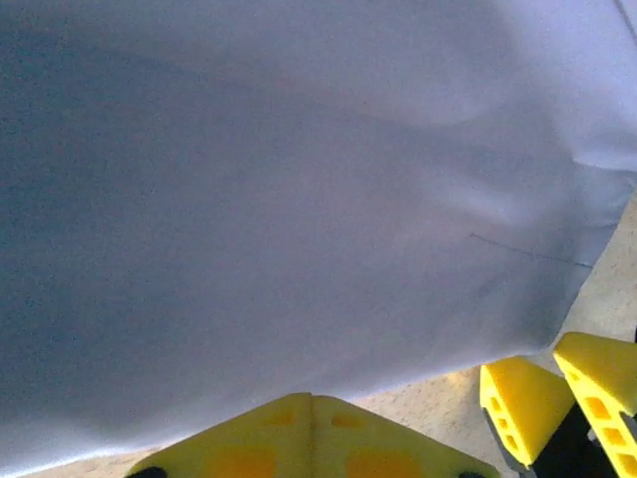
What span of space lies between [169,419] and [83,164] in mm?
85

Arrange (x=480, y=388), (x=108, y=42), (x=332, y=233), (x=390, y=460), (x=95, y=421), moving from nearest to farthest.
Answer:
(x=390, y=460)
(x=108, y=42)
(x=95, y=421)
(x=332, y=233)
(x=480, y=388)

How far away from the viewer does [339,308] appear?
0.181 metres

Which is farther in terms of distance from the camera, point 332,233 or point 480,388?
point 480,388

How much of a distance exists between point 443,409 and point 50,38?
0.270 meters

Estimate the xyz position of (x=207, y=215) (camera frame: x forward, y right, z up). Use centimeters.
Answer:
(13.3, -3.2, 0.7)

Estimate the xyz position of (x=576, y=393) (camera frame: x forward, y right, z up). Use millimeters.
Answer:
(200, 111, -66)

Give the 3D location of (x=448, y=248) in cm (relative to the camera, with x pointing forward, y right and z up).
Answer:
(20.4, 5.6, -0.4)

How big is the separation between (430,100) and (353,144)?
34 millimetres

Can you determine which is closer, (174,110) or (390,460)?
(390,460)

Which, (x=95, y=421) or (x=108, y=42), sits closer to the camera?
(x=108, y=42)

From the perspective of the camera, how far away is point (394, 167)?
0.556 ft

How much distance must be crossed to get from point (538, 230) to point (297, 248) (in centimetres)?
13.6

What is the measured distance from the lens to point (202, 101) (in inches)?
4.68

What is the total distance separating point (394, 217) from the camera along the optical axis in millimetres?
180

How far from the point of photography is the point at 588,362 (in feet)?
0.645

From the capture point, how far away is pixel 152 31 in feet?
0.346

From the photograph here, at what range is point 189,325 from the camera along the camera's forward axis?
0.469 ft

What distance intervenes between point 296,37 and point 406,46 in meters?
0.042

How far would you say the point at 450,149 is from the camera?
18.1 centimetres

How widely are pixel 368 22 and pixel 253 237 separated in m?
0.073

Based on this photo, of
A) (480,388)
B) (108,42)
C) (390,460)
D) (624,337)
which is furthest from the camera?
(624,337)

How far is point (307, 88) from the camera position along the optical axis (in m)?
0.136
